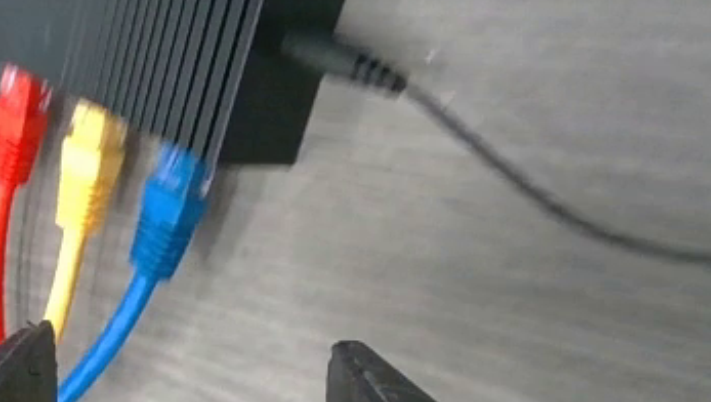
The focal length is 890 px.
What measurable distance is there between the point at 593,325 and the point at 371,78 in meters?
0.062

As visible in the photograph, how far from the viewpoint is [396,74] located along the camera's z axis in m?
0.180

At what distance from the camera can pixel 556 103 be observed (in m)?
0.173

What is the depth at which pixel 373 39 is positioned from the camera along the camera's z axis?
7.48 inches

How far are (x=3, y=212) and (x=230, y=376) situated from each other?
8.0 cm

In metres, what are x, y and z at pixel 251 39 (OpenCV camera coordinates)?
(-0.021, -0.031, 0.172)

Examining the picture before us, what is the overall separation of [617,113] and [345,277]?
0.065 metres

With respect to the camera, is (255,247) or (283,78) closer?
(283,78)

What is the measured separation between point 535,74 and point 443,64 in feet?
0.061

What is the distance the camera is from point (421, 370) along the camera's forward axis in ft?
0.622

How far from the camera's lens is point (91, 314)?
0.236m

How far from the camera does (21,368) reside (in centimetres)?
11.7

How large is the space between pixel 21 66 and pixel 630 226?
0.139 metres

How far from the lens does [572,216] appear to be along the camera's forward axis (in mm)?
173

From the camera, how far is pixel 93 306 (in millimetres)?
235

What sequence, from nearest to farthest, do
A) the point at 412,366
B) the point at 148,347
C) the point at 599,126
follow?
1. the point at 599,126
2. the point at 412,366
3. the point at 148,347

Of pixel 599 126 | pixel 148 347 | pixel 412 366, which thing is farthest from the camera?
pixel 148 347

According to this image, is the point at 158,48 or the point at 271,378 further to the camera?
the point at 271,378

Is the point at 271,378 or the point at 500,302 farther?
the point at 271,378

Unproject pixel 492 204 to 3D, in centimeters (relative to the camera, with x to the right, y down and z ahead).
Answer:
(2.6, 0.1, 18.0)

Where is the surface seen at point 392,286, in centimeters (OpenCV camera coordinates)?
(0.7, 1.8, 19.1)

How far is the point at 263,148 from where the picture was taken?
0.190 m
